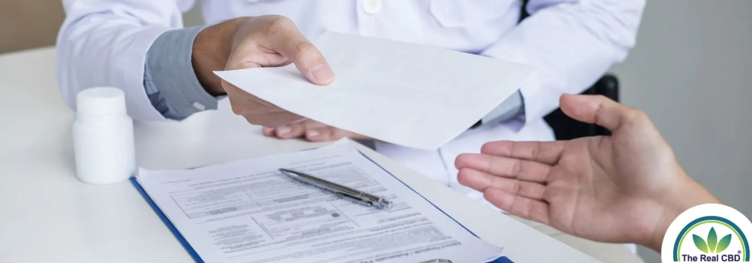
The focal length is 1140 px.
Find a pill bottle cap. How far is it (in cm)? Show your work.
Position in the image: (100, 102)
Endpoints: (76, 104), (125, 101)
Size in the image = sqrt((125 - 76)^2 + (104 - 101)^2) = 49 px
True size ≈ 4.4 cm
Depth = focal length * true size / size in the image = 1140 * 4.4 / 49 = 102.4 cm
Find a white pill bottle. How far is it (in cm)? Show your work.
Position in the image: (103, 137)
Endpoints: (99, 87), (107, 183)
Size in the image = sqrt((107 - 99)^2 + (183 - 87)^2) = 96 px
True size ≈ 8.7 cm
Depth = focal length * true size / size in the image = 1140 * 8.7 / 96 = 103.3 cm
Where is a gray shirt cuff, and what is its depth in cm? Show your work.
Position in the image: (175, 76)
Endpoints: (168, 31), (182, 119)
Size in the image = sqrt((182 - 168)^2 + (119 - 31)^2) = 89 px
True size ≈ 9.0 cm
Depth = focal length * true size / size in the image = 1140 * 9.0 / 89 = 115.3 cm
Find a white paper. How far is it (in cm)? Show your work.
Position in the image: (390, 89)
Endpoints: (217, 73), (514, 91)
Size in the image = sqrt((514 - 217)^2 + (91 - 73)^2) = 298 px
True size ≈ 23.5 cm
Depth = focal length * true size / size in the image = 1140 * 23.5 / 298 = 89.9 cm
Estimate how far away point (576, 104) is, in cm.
116.4
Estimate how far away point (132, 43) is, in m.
1.170
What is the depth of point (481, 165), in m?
1.177
